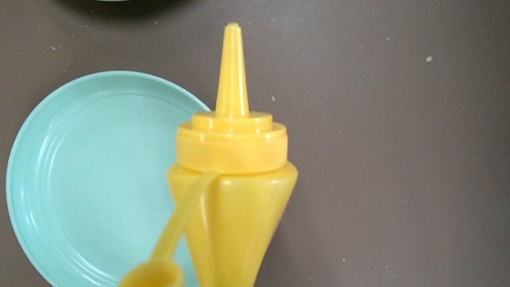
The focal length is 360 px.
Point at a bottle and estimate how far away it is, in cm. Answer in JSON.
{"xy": [233, 141], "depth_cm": 11.2}
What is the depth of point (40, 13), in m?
0.289
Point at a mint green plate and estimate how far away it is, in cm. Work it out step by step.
Location: (88, 196)
Opposite edges: (48, 280), (137, 72)
Apparent span = √((137 - 48)² + (280 - 72)²) = 226 px
Physical span ≈ 18.7 cm
Distance = focal length × physical span / apparent span = 360 × 18.7 / 226 = 29.8 cm
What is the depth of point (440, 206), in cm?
29.4
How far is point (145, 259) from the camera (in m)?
0.307
